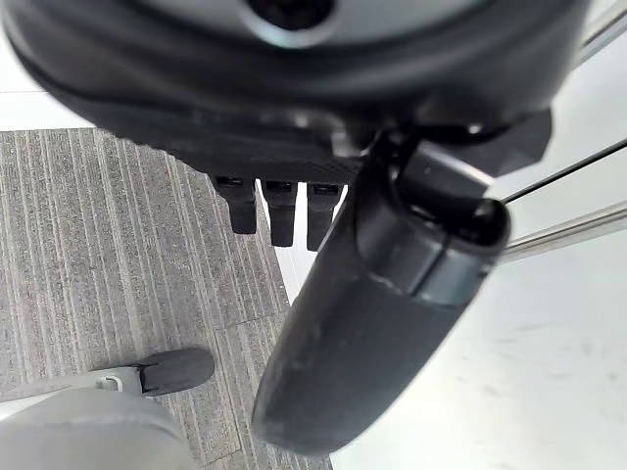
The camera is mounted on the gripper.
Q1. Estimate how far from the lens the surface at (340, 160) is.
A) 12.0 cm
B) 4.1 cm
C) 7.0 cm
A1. C

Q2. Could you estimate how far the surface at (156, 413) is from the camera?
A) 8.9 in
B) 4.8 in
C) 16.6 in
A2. A

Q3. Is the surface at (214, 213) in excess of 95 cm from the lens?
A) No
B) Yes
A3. A

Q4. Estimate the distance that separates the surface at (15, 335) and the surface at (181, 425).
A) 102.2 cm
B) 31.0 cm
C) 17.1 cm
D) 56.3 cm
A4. B

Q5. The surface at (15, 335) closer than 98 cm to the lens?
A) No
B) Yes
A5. B

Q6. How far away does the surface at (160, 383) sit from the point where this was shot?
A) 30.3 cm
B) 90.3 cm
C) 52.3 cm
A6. C

